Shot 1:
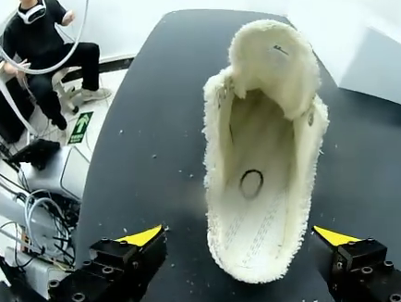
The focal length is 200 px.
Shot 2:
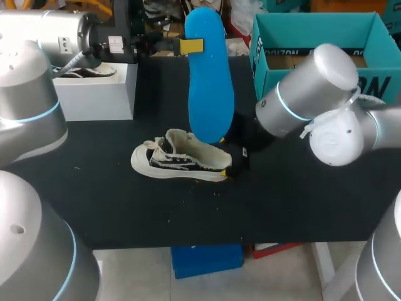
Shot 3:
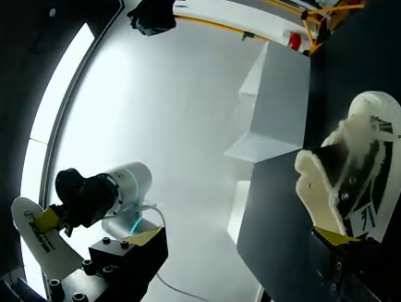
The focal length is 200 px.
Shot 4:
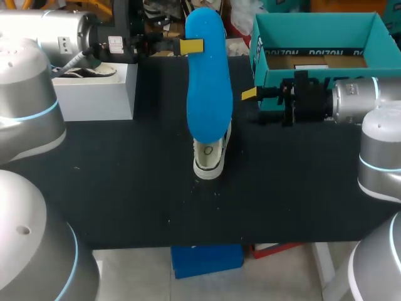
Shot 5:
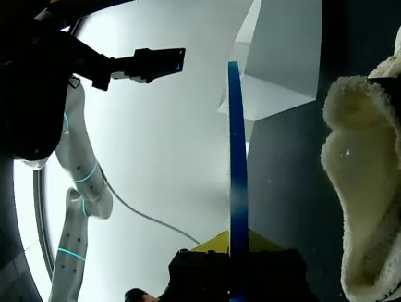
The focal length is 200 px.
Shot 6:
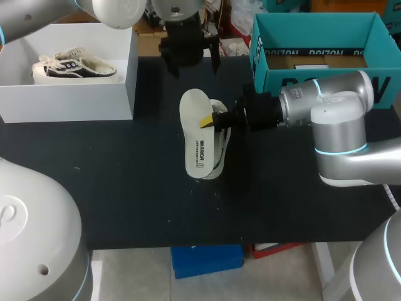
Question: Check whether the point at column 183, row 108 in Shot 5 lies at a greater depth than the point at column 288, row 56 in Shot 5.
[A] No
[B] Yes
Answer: [B]

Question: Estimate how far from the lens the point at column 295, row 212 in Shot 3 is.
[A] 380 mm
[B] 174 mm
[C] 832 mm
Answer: [A]

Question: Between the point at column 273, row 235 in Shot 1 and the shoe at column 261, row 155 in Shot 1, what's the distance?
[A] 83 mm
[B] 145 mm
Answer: [A]

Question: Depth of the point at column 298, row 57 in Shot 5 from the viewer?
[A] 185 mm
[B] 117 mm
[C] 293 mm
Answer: [C]

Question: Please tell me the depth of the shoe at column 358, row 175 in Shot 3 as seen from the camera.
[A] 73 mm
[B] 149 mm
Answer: [B]

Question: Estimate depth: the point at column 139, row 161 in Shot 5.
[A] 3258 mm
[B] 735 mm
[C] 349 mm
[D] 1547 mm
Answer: [D]

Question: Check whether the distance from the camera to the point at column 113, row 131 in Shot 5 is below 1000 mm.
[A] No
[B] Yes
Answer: [A]

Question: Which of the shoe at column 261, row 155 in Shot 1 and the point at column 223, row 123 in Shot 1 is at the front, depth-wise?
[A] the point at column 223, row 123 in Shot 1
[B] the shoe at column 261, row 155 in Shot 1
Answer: [A]

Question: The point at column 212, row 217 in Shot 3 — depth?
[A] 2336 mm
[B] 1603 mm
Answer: [B]

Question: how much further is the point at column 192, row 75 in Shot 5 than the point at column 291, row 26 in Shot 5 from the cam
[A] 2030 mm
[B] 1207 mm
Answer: [B]

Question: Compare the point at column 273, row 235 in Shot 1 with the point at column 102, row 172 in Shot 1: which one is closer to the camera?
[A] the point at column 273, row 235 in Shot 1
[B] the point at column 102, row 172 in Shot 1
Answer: [A]

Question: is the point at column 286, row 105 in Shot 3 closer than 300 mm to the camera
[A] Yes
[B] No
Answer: [B]

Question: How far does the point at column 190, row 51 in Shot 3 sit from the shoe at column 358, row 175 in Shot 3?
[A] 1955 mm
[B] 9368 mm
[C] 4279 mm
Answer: [A]

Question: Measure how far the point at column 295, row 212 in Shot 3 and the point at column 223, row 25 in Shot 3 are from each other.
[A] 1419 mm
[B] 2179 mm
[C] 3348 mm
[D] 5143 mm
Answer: [A]

